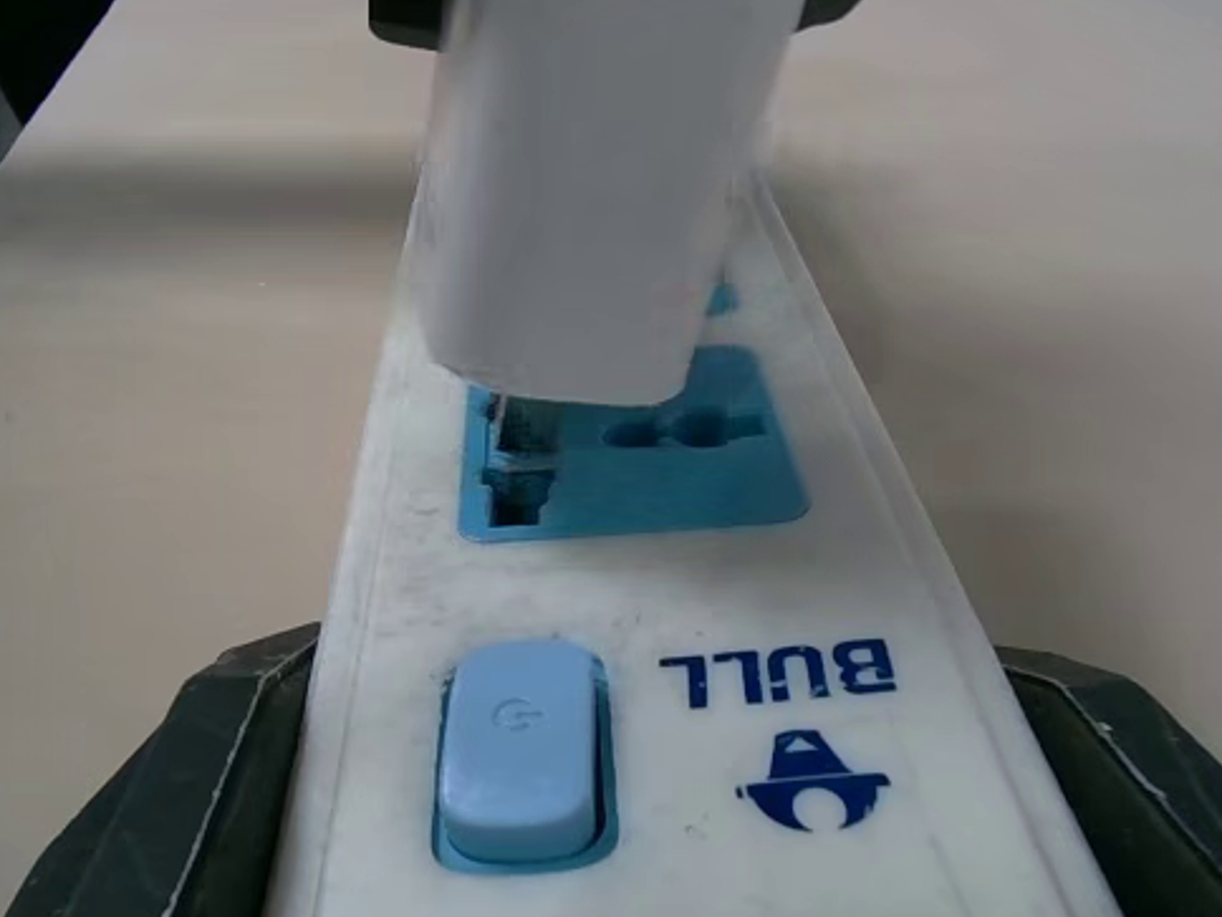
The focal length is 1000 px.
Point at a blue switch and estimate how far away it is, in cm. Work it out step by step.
Pixel: (516, 779)
Edges: (443, 751), (597, 751)
Size in pixels = 597 − 443 = 154 px
True size ≈ 1.1 cm
Distance from the camera = focal length × true size ÷ size in pixels = 1000 × 1.1 ÷ 154 = 7.1 cm
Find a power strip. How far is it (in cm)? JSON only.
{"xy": [849, 857], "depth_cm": 6.5}
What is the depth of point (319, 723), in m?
0.074
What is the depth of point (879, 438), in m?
0.099
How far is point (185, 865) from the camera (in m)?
0.060
